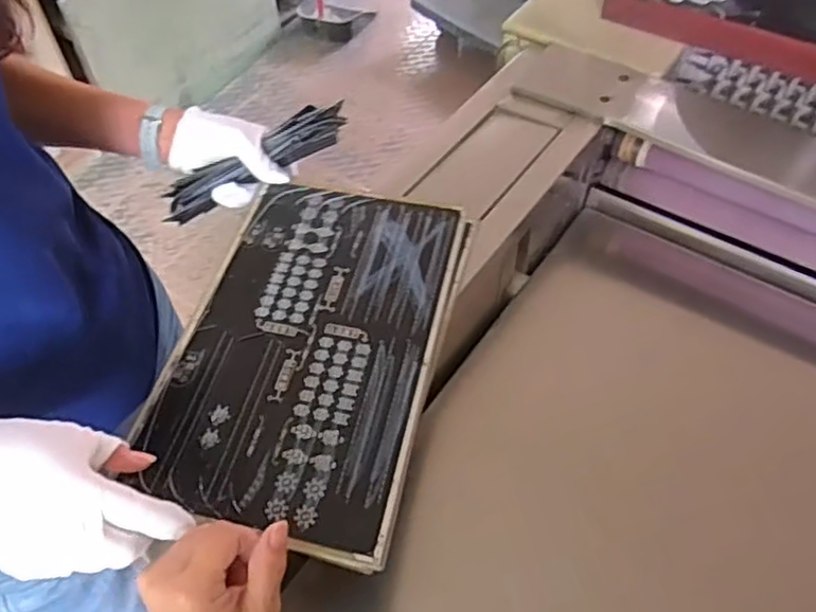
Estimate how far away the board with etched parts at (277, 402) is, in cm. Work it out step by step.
Endpoints: (385, 197), (292, 551)
Physical size ≈ 29.5 cm
Apparent size = √((385 - 292)² + (551 - 197)²) = 366 px
Focal length ≈ 700 px
Depth = focal length · physical size / apparent size = 700 · 29.5 / 366 = 56.4 cm
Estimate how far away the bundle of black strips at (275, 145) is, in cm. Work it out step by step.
Endpoints: (163, 220), (346, 123)
Physical size ≈ 20.6 cm
Apparent size = √((346 - 163)² + (220 - 123)²) = 207 px
Depth = focal length · physical size / apparent size = 700 · 20.6 / 207 = 69.7 cm
